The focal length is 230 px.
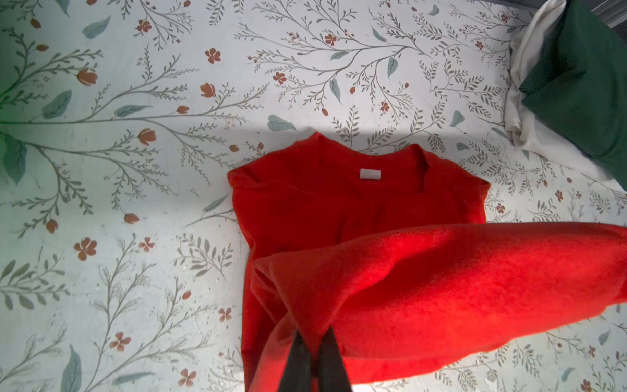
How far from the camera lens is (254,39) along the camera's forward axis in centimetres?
27.2

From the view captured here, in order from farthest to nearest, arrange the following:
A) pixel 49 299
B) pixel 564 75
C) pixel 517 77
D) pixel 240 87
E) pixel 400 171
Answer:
pixel 517 77 > pixel 564 75 > pixel 400 171 > pixel 240 87 > pixel 49 299

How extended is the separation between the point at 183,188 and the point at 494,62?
488mm

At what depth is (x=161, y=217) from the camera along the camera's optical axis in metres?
0.215

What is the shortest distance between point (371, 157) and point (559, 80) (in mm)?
279

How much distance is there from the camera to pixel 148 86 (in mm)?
231

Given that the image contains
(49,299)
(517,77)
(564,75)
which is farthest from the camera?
(517,77)

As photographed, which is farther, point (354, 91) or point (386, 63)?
point (386, 63)

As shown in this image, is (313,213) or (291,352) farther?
(313,213)

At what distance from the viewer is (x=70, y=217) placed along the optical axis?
196 mm

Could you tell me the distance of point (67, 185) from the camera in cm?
20.0

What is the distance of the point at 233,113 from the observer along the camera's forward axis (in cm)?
25.0

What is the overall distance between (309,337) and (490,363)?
33.1cm

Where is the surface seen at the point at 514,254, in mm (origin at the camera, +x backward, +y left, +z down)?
(-120, -104, 28)

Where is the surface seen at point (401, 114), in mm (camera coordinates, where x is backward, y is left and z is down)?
(-310, -118, -101)

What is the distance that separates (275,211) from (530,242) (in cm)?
18.8

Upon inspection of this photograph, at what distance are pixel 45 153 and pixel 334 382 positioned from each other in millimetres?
287

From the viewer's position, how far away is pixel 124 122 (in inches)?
8.67

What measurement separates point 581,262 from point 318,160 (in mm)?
202

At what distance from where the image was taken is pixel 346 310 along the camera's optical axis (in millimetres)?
95

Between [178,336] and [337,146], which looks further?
[337,146]

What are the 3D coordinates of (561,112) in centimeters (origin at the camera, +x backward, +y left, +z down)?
(-31.6, -33.7, -10.6)

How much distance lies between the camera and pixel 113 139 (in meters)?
0.215
